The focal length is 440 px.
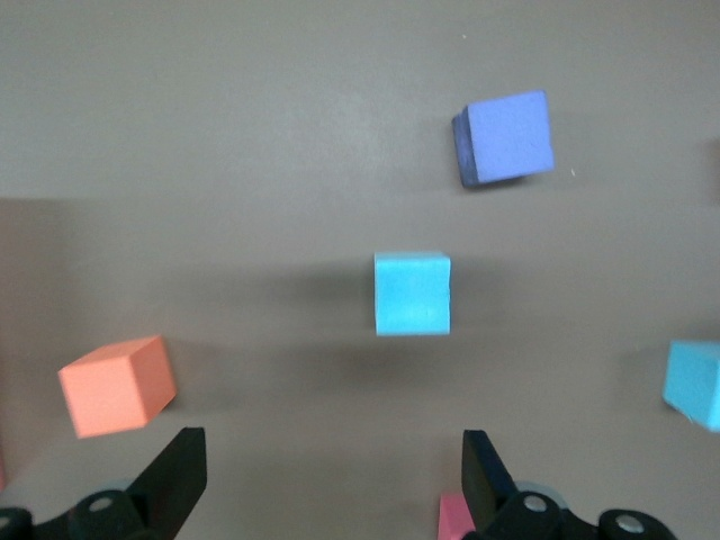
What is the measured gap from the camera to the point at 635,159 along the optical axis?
1.274 feet

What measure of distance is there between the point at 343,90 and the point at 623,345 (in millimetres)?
354

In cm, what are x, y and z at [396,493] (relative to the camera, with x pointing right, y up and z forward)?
(3.4, -22.3, 44.2)

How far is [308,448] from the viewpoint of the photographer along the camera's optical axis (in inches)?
17.12

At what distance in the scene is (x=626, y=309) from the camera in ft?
1.346

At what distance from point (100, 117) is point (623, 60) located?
464 millimetres

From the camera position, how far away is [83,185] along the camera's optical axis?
39.6 centimetres

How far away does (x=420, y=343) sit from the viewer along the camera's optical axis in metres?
0.417

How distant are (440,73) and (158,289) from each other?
324mm

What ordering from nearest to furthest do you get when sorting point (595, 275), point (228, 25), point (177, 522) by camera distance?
point (177, 522) → point (228, 25) → point (595, 275)

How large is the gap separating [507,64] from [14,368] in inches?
21.48

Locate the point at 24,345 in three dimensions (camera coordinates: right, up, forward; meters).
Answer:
(-0.330, -0.069, 0.421)

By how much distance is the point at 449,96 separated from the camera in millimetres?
381

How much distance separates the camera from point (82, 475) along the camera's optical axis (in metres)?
0.442

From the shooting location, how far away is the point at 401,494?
44.2 centimetres

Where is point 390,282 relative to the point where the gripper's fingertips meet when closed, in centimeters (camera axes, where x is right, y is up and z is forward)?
(3.2, 5.6, 18.3)

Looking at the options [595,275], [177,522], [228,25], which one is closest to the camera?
[177,522]

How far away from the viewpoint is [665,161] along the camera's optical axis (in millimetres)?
388

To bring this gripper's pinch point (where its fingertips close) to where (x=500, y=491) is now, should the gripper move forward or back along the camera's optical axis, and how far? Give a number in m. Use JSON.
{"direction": "back", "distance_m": 0.051}

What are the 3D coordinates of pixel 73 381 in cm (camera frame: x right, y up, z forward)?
(-24.1, -8.9, 36.0)

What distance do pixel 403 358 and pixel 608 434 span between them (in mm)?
220

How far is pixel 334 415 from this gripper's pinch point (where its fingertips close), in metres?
0.276

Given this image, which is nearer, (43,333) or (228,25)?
(228,25)

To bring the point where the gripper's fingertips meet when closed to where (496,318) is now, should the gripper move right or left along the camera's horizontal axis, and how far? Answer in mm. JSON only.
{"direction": "right", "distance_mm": 136}

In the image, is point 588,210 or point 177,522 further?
point 588,210

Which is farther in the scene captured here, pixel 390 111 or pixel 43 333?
pixel 43 333

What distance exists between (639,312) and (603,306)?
3.5cm
